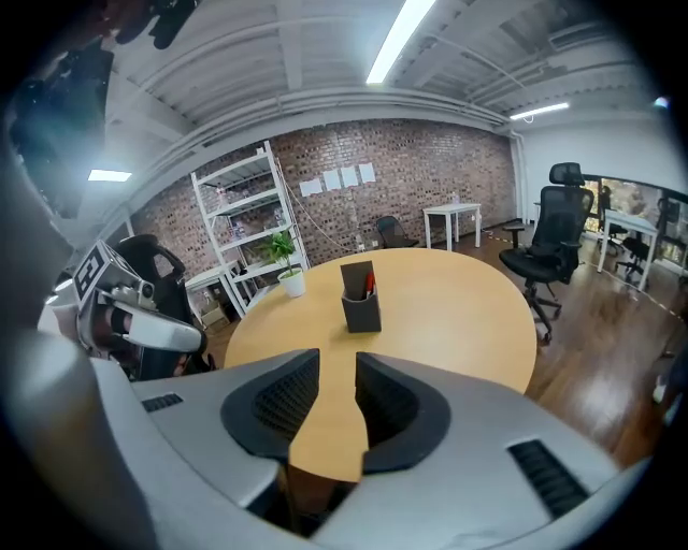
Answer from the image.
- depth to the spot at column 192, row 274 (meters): 2.23
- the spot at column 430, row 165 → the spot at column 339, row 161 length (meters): 1.61
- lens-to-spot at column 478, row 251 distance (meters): 2.16
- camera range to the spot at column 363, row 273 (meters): 0.39
